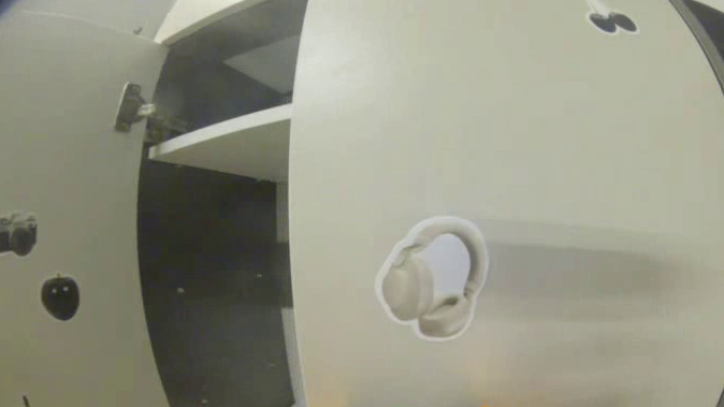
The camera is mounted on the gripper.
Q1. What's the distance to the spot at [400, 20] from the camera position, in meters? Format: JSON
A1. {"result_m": 0.169}

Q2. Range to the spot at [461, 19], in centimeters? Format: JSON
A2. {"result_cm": 16.0}

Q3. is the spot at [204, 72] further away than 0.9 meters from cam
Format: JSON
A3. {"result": false}

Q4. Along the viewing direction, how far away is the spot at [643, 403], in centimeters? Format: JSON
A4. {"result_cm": 10.1}

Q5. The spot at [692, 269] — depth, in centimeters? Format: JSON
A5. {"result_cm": 10.8}

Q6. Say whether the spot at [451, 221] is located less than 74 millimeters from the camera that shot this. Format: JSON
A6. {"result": false}

